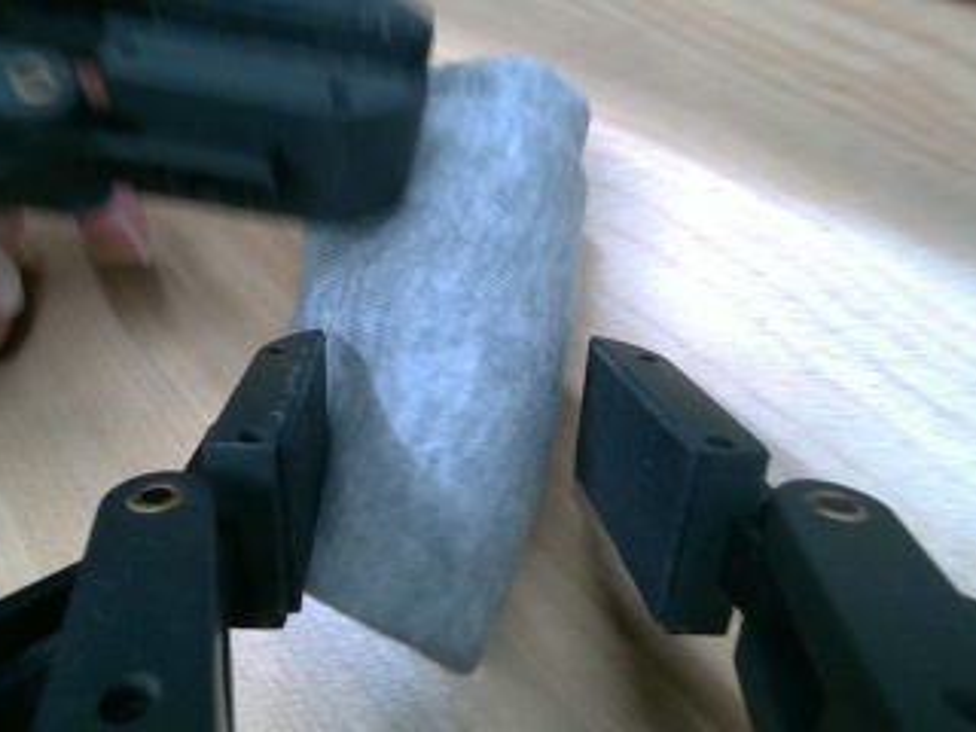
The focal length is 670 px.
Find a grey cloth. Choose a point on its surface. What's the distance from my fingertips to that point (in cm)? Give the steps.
Where the fingertips would meet: at (454, 404), depth ≈ 11.2 cm
Grey cloth: at (437, 297), depth ≈ 8.7 cm
Ahead = object depth − fingertip depth = 8.7 − 11.2 = -2.5 cm
Right of the fingertips ≈ -0.4 cm
Down from the fingertips ≈ -1.5 cm
Distance = √(ahead² + right² + down²) = √((-2.5)² + (-0.4)² + (-1.5)²) = 2.9 cm
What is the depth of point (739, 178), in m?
0.118
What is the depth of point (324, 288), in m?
0.096
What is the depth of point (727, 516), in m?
0.066
